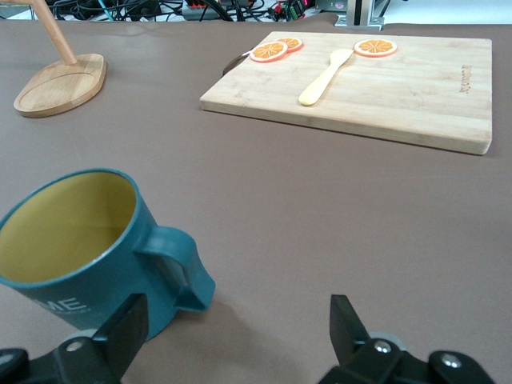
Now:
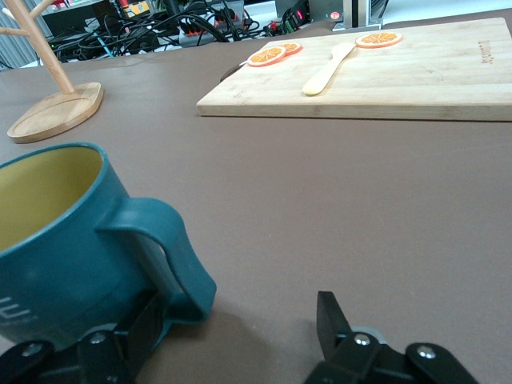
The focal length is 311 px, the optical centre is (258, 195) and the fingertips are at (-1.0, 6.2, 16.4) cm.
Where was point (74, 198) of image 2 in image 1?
[111, 216]
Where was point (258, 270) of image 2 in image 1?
[248, 270]
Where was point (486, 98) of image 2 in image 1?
[454, 131]
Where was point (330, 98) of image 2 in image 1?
[323, 111]
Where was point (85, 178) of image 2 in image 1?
[117, 199]
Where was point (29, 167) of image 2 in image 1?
[69, 186]
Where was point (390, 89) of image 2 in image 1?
[376, 108]
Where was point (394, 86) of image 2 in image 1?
[380, 106]
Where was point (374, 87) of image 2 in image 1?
[362, 104]
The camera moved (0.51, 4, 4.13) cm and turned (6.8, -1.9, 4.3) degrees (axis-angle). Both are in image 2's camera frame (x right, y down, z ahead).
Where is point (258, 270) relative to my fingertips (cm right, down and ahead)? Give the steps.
Same point in image 1: (248, 270)
Lens distortion: small
Without the rotation = (248, 270) rotated by (-6.8, 1.9, -4.3) degrees = (265, 311)
Shift in y = 311 - 270 = 41 px
Pixels from centre = 311 - 195 = 116 px
Depth = (focal length * move down - pixels from centre * move ahead) / shift = (311 * 4 - 116 * 4.13) / 41 = (1244 - 479.08) / 41 = 764.92 / 41 = 18.7 cm
Right of the camera = (x - centre x) * depth / focal length = (258 - 258) * 18.7 / 311 = 0.0 cm
Down from the camera = (y - centre y) * depth / focal length = (270 - 195) * 18.7 / 311 = 4.5 cm
Offset = (right, down, depth) - fingertips = (0.0, 4.5, 18.7) - (-1.0, 6.2, 16.4) = (1.0, -1.7, 2.3) cm
Is that point where the fingertips would close? no
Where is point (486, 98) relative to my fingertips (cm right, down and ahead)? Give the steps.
Same point in image 1: (454, 131)
Lens distortion: small
Without the rotation = (454, 131) rotated by (-6.8, 1.9, -4.3) degrees = (461, 153)
Shift in y = 153 - 98 = 55 px
Pixels from centre = 153 - 195 = -42 px
Depth = (focal length * move down - pixels from centre * move ahead) / shift = (311 * 4 - (-42) * 4.13) / 55 = (1244 - (-173.46)) / 55 = 1417.46 / 55 = 25.8 cm
Right of the camera ≈ 19.1 cm
Down from the camera ≈ -8.2 cm
Offset = (right, down, depth) - fingertips = (19.1, -8.2, 25.8) - (-1.0, 6.2, 16.4) = (20.1, -14.4, 9.4) cm
Is that point where the fingertips would close? no
